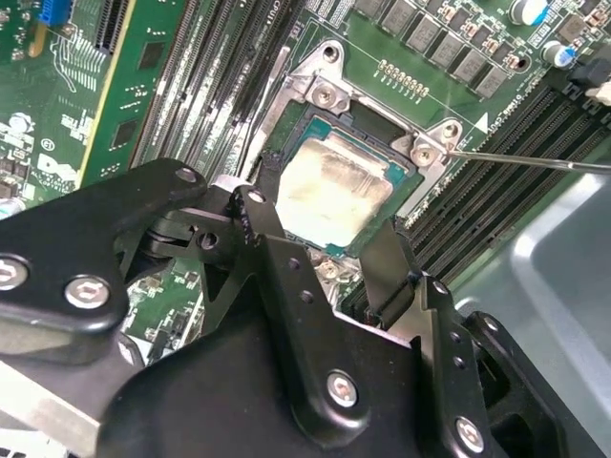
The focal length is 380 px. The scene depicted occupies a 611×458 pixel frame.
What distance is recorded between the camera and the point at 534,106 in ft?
0.457

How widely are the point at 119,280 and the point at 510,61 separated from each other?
14.3cm

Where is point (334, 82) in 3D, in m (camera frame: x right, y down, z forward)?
(0.011, -0.052, 0.135)

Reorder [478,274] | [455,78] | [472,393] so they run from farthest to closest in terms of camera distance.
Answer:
1. [478,274]
2. [455,78]
3. [472,393]

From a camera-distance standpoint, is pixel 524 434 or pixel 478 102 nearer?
pixel 524 434

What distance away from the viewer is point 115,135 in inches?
5.00

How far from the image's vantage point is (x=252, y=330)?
0.072m

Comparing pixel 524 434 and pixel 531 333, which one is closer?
pixel 524 434

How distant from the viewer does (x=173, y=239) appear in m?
0.099

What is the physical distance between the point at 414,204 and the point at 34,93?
0.522 feet

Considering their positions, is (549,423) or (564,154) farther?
(564,154)

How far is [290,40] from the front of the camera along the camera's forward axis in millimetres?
131

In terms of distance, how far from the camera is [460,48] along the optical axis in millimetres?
129

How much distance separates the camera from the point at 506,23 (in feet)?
0.417

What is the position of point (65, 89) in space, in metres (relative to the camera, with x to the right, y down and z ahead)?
(-0.090, -0.052, 0.141)

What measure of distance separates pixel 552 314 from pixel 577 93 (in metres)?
0.084

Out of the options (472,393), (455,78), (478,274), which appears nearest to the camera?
(472,393)

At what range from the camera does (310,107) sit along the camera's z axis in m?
0.140

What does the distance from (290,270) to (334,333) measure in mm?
18

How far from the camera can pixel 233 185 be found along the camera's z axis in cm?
12.2

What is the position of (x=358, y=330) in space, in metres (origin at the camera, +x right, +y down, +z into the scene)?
(0.013, 0.024, 0.088)

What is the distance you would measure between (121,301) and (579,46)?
16.0cm

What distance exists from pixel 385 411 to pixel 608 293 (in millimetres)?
117
